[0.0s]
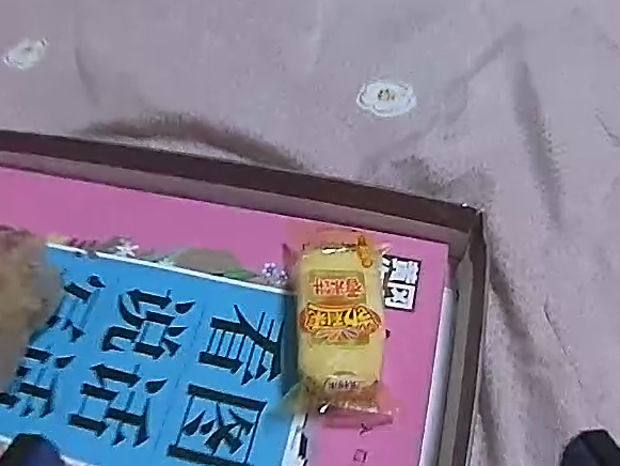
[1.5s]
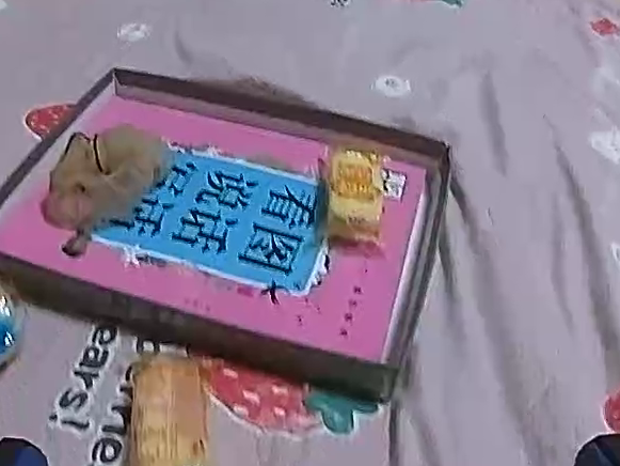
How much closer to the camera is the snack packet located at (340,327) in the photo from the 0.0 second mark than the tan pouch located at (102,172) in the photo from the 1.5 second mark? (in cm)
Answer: 16 centimetres.
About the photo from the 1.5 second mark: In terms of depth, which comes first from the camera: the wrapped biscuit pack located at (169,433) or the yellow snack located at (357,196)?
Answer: The wrapped biscuit pack.
